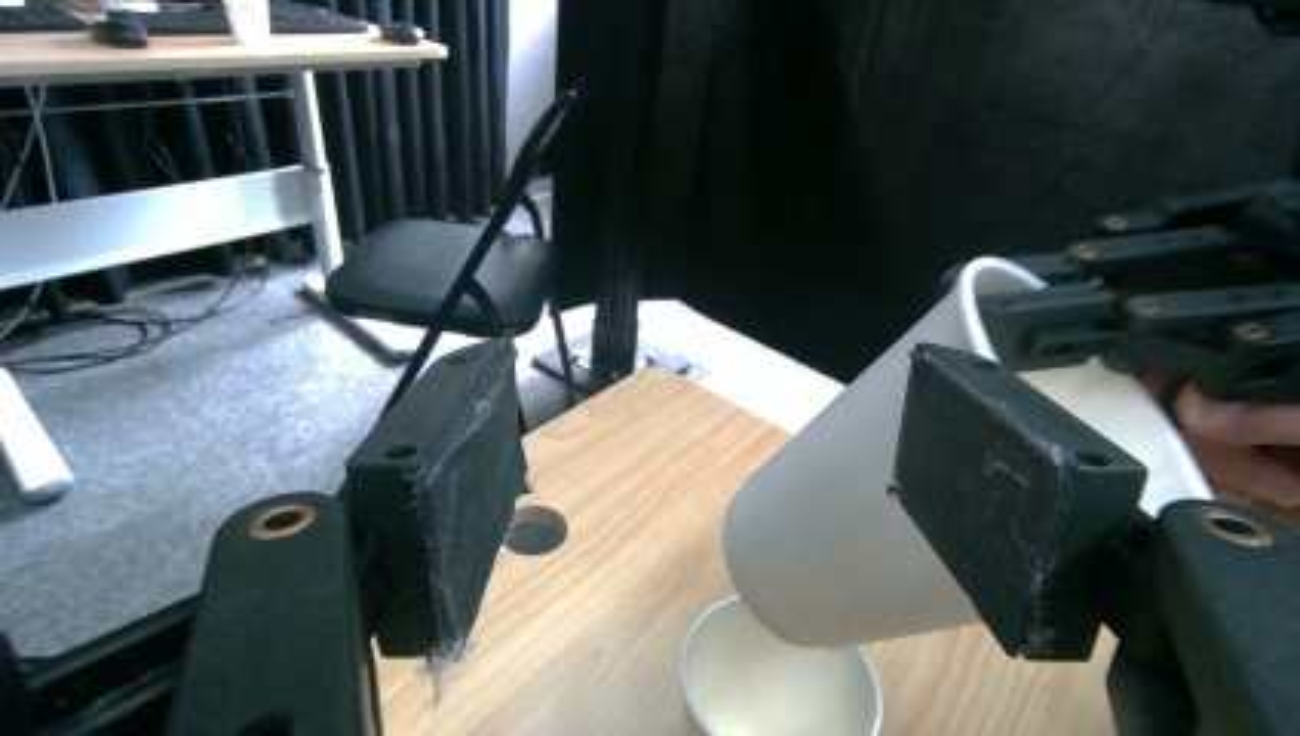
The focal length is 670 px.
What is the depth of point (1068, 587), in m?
0.074
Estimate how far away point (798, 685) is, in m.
0.317
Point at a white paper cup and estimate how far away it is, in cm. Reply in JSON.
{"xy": [764, 685], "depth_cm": 32.1}
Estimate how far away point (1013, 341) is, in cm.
18.1
